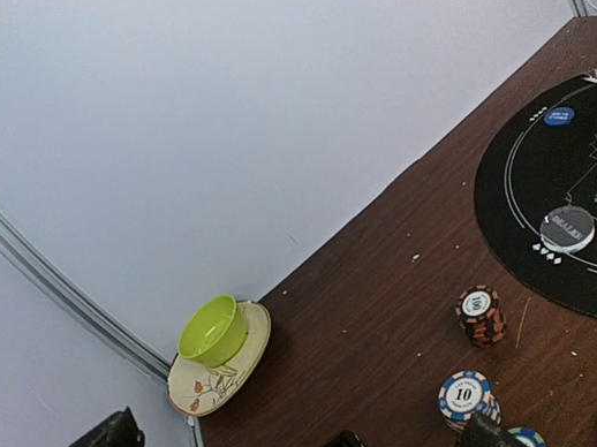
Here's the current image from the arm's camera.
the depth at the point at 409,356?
The point at 409,356 is at a depth of 14.3 inches.

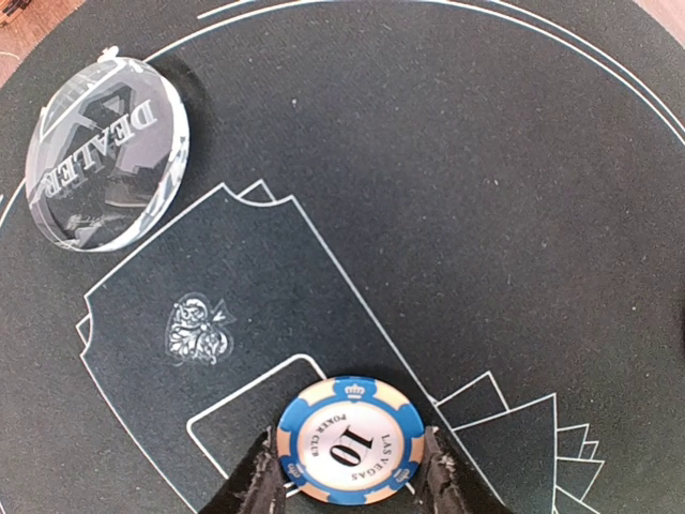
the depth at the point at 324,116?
The point at 324,116 is at a depth of 3.7 inches.

